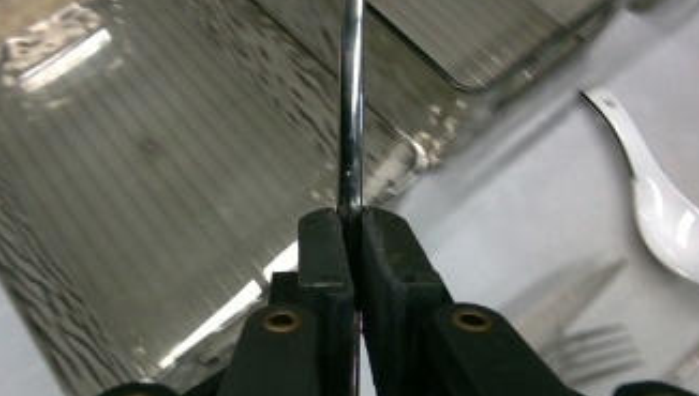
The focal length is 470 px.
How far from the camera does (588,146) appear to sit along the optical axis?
28.8 centimetres

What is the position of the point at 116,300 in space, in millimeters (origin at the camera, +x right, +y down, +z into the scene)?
(-119, 53, 227)

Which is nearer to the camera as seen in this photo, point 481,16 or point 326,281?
point 326,281

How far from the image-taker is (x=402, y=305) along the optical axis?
76 millimetres

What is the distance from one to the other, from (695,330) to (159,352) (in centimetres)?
26.8

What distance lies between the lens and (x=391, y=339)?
0.255 ft

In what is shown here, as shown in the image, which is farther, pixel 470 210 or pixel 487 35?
pixel 487 35

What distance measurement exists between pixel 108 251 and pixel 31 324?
8.9 cm

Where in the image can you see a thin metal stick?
[350,86]

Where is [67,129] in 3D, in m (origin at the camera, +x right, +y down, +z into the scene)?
(-0.169, -0.041, 0.266)

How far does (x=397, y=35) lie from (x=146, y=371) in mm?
197

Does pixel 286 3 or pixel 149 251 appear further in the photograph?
pixel 286 3

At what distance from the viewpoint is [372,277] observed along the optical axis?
0.297 ft

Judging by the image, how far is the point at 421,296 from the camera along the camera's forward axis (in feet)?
0.25

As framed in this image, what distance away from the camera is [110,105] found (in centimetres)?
27.4

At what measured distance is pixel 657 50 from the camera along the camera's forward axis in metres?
0.32

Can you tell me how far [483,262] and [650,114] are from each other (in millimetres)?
149

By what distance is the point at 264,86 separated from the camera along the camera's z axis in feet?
0.93
